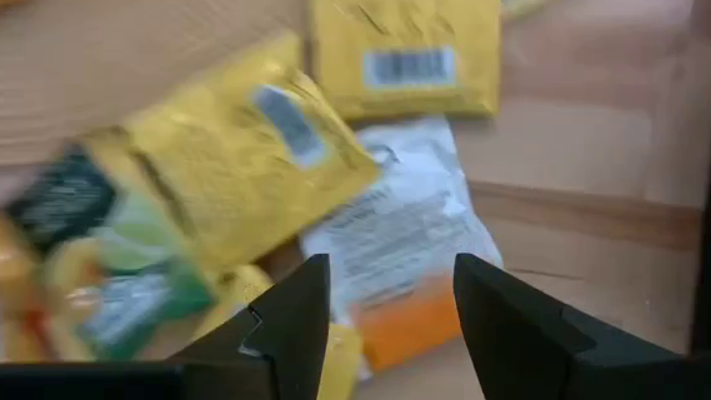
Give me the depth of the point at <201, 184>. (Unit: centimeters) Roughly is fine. 14 centimeters
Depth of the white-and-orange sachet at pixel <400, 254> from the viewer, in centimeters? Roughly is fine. 15 centimeters
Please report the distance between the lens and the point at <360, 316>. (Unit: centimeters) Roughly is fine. 15 centimeters
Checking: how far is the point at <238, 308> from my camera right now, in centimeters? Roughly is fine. 14 centimeters
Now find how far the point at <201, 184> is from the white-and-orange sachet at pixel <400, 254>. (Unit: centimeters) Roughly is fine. 7 centimeters
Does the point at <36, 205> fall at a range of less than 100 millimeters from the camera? no
